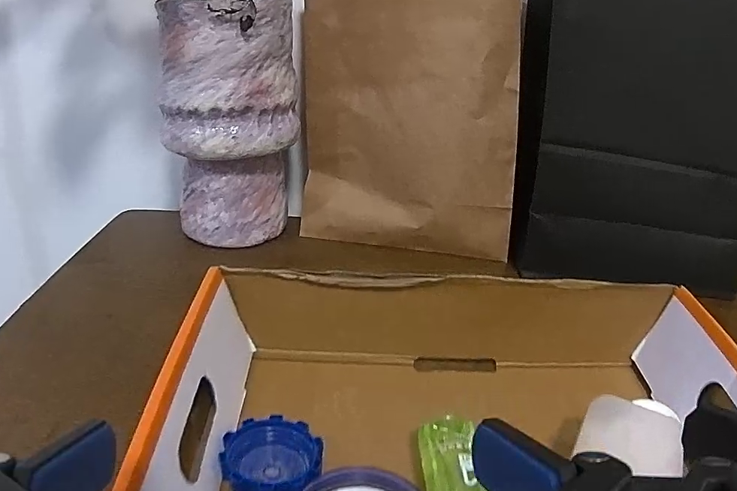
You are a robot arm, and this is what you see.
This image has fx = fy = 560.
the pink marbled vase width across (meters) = 0.127
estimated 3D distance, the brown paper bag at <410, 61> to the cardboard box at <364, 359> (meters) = 0.284
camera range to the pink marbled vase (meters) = 0.463
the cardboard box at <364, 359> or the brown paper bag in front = cardboard box
